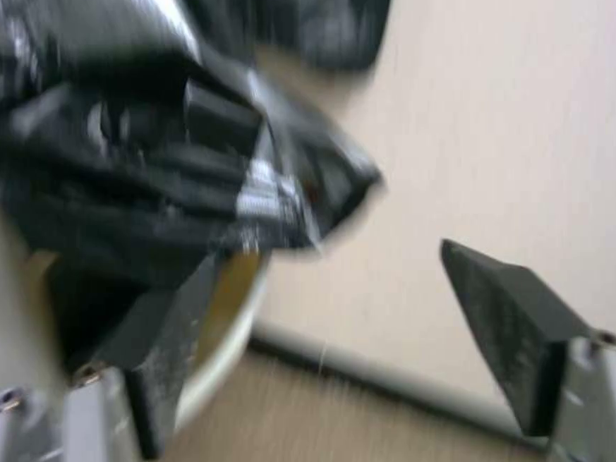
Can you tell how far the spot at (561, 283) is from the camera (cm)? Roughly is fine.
58 centimeters
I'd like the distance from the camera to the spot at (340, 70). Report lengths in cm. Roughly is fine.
44 centimeters
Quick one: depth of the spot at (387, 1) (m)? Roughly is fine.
0.44 meters
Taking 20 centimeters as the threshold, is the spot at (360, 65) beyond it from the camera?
Yep
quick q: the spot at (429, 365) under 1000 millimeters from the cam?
Yep
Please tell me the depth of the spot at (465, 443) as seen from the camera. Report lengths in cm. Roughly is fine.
59 centimeters
